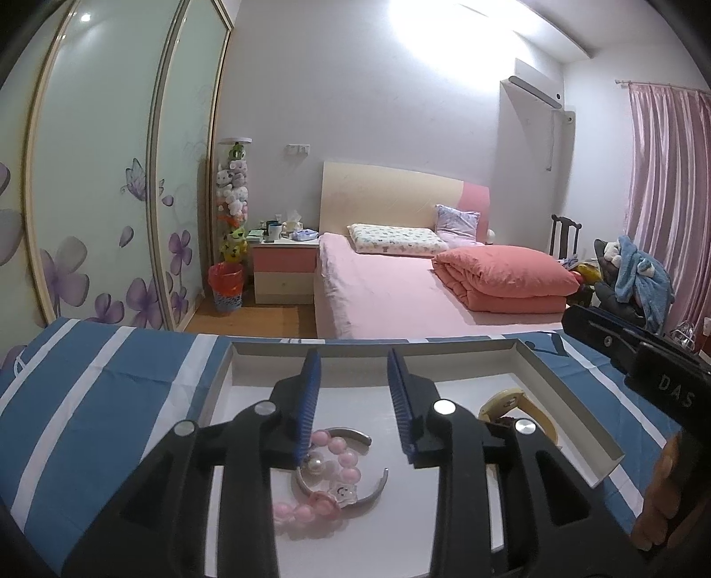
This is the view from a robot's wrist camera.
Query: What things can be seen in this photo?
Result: A bed with pillows and a quilt, a nightstand, a bucket, soft toys, a wardrobe with flower designs, a curtain, an air conditioner, a chair, and a white tray holding a beaded bracelet and other rounded items, with black gripper fingers in front.
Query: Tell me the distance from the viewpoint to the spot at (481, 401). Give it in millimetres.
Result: Looks like 237 millimetres.
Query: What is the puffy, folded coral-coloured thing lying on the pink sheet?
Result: It is a folded quilt.
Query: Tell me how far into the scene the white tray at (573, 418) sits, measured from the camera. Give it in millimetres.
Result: Depth: 184 millimetres.
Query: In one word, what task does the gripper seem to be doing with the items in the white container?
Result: Sorting
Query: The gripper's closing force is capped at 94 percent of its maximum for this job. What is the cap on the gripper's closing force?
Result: 94 percent of its maximum
